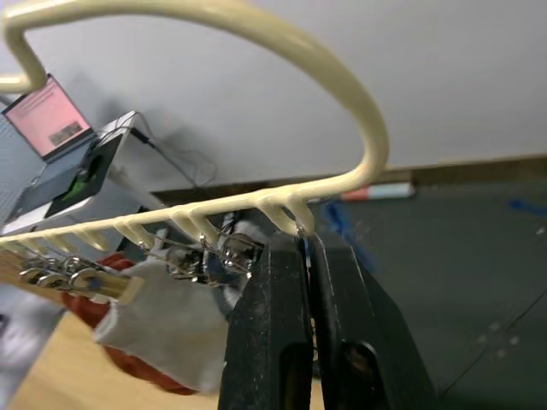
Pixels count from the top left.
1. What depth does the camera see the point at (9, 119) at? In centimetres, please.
122.2 cm.
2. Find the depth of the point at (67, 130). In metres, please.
1.201 m.
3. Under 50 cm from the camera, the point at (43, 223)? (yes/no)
No.
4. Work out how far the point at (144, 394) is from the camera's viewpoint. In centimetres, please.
41.6 cm.
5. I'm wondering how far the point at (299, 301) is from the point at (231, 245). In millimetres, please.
55 mm.
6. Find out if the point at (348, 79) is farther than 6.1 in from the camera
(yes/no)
No.
